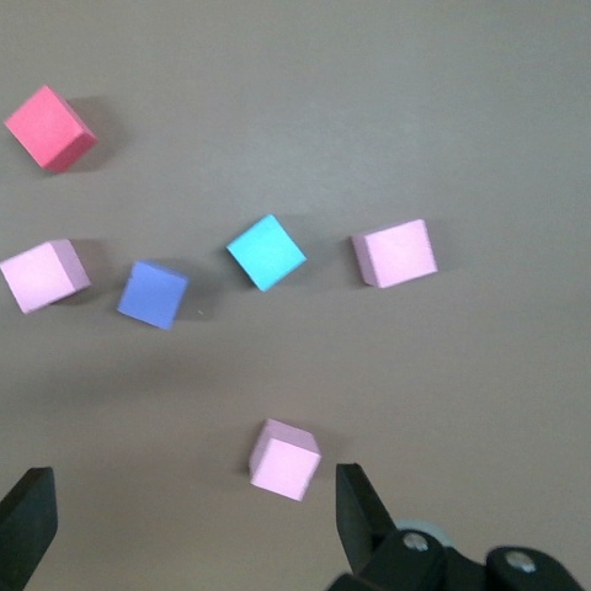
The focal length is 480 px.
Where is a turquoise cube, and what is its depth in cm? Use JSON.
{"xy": [265, 251], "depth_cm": 50.5}
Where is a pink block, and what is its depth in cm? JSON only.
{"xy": [46, 123], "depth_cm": 48.6}
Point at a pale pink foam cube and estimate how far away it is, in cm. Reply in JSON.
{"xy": [46, 273], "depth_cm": 50.7}
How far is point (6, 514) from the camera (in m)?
0.118
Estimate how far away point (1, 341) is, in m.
0.582
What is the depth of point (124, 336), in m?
0.579
